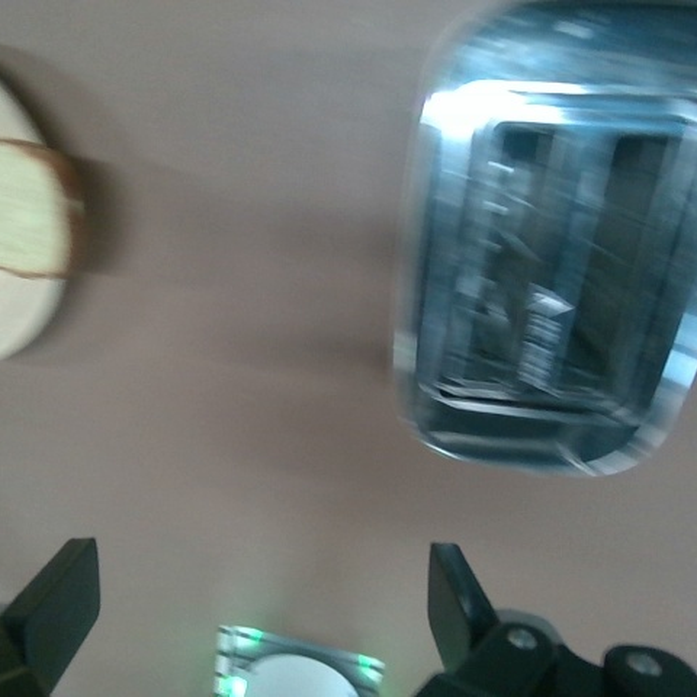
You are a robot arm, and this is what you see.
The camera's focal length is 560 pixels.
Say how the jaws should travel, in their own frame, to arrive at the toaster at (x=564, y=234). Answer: Right 0.145 m, up 0.104 m, forward 0.135 m
